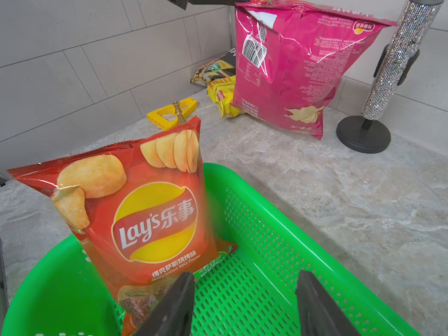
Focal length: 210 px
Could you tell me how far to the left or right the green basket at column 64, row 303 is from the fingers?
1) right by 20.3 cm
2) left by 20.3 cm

2

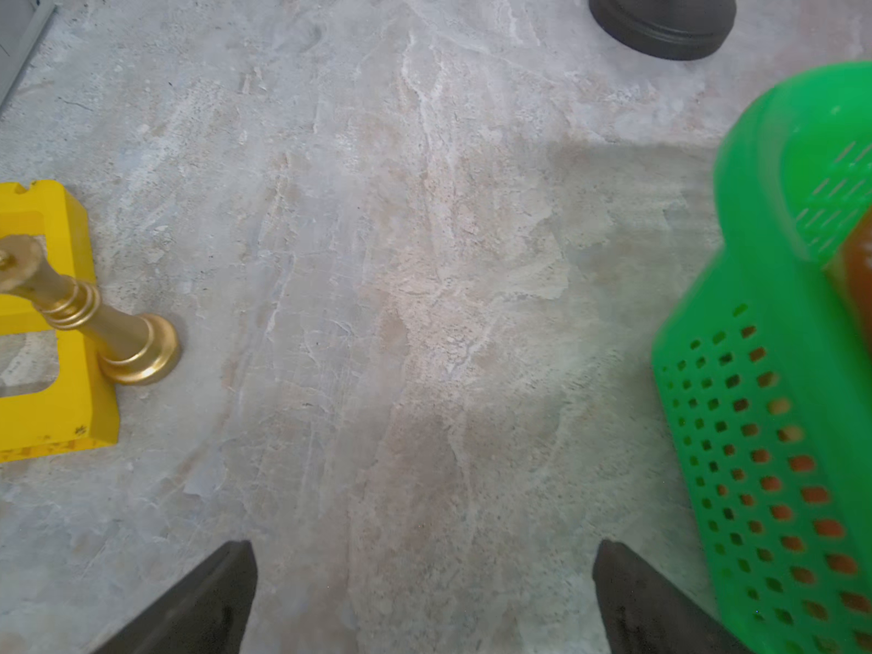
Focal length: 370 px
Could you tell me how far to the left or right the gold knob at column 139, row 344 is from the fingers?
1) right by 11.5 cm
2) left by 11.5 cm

2

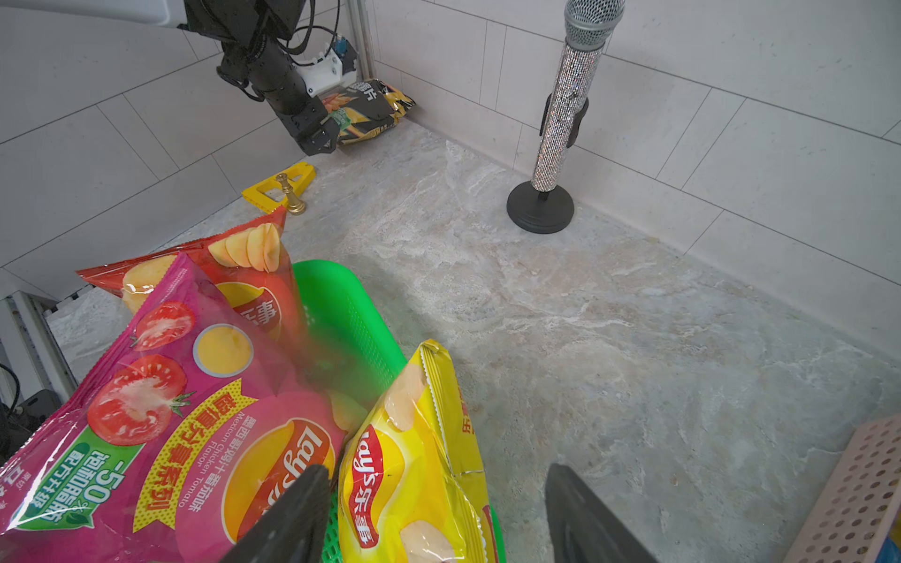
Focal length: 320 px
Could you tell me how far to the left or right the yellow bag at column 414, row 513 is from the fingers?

Left by 1.5 cm.

